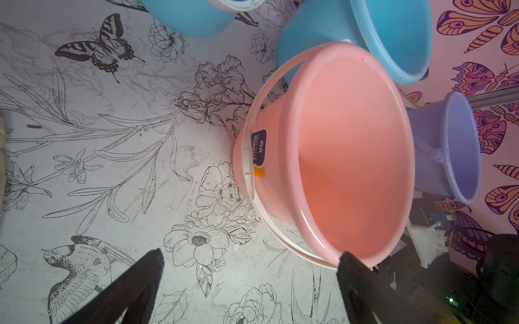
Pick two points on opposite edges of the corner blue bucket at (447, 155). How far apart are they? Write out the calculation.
Actual size ≈ 16.6 cm
Edges: (440, 101), (450, 195)
Apparent size = sqrt((450 - 440)^2 + (195 - 101)^2) = 95 px
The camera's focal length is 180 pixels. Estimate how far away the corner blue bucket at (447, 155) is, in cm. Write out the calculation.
Depth = focal length * actual size / apparent size = 180 * 16.6 / 95 = 31.5 cm
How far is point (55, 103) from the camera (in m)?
0.214
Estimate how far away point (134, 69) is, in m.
0.255
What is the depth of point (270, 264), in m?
0.334
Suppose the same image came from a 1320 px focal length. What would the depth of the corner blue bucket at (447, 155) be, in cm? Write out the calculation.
Depth = focal length * actual size / apparent size = 1320 * 16.6 / 95 = 230.7 cm
